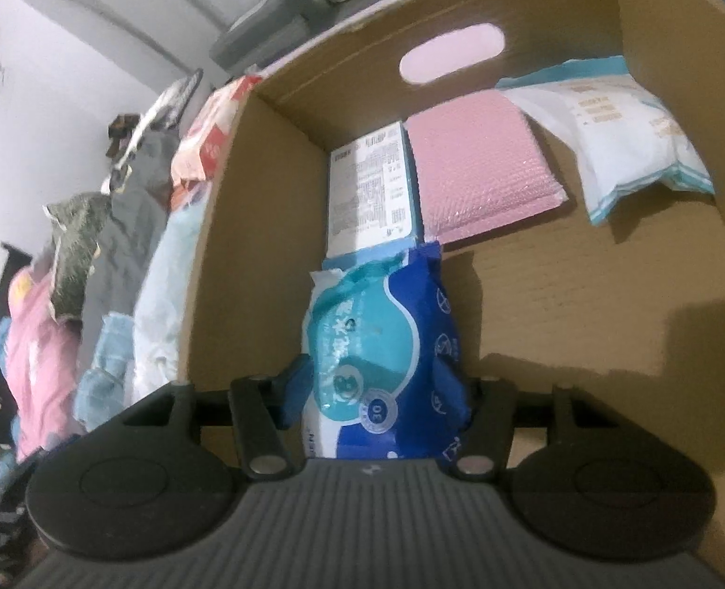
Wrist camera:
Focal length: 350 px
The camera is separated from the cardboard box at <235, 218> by 7.5 in.
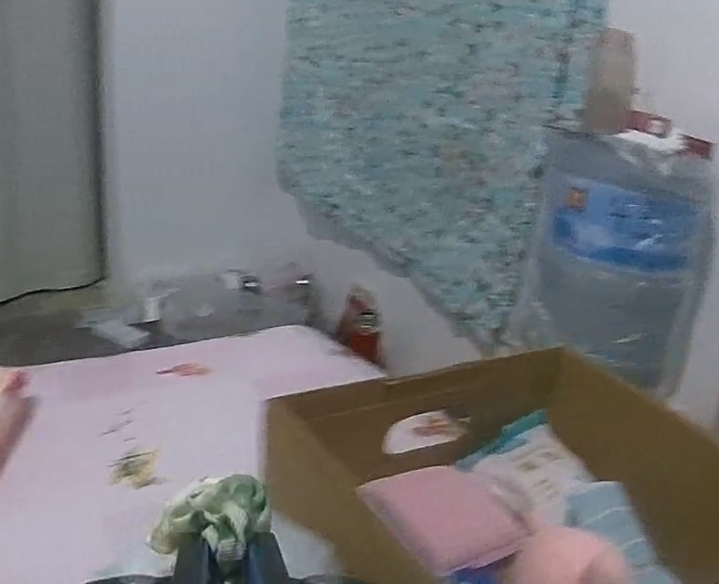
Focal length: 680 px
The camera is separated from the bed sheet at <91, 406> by 25.5 in.
